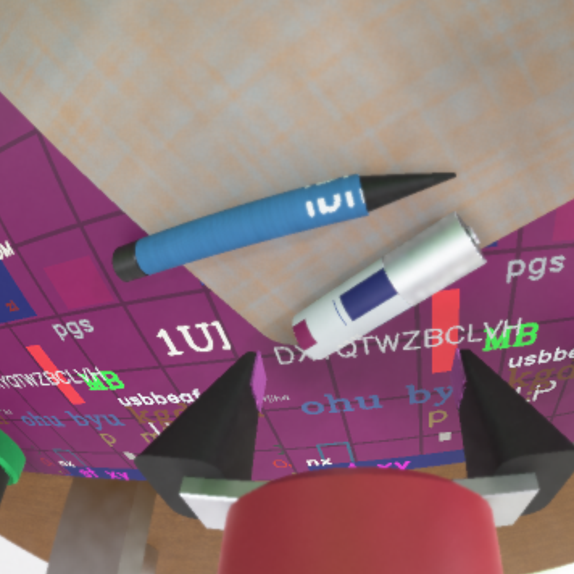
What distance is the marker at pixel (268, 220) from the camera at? Roughly 4.6 in.
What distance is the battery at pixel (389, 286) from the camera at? Roughly 4.8 in.
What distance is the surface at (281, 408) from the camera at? Roughly 7.5 in.
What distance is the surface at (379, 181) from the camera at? Roughly 4.3 in.
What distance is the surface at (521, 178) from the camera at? Roughly 4.4 in.
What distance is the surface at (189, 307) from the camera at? Roughly 6.2 in.
